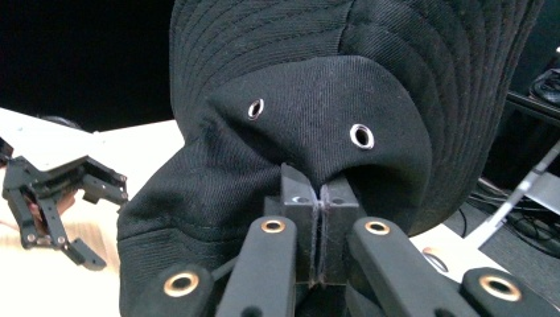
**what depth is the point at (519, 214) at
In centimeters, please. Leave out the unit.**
161.6

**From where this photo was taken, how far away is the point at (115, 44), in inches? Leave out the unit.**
41.2

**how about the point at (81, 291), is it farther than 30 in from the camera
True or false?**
False.

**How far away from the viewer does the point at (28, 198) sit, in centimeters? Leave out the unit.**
27.9

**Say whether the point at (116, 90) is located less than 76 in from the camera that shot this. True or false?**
True.

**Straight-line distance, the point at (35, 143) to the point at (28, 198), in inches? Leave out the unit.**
2.5

